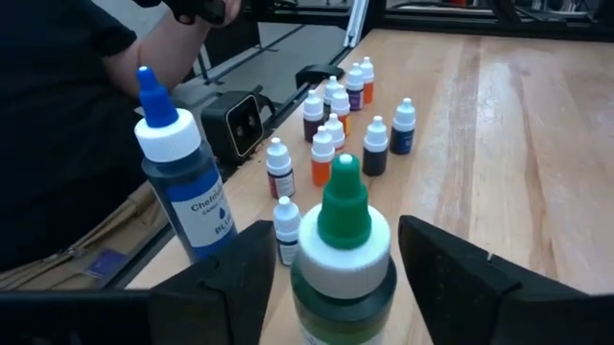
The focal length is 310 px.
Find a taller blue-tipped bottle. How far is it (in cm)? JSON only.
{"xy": [179, 168], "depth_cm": 14.6}
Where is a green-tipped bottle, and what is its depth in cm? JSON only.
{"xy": [343, 271], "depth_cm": 8.2}
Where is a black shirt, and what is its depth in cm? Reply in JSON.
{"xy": [71, 175], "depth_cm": 45.5}
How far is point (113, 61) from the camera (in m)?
0.58
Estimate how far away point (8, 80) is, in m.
0.41
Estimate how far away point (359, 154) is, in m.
0.28
